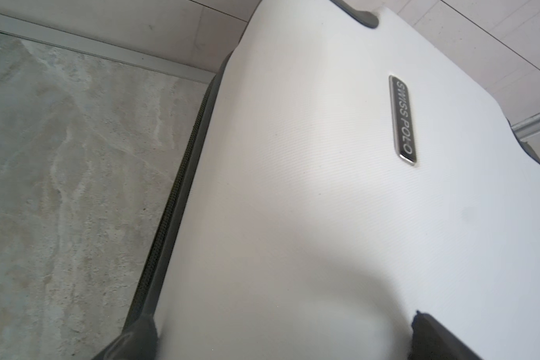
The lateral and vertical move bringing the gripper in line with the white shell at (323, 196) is 0.7 inches right and 1.4 inches up.
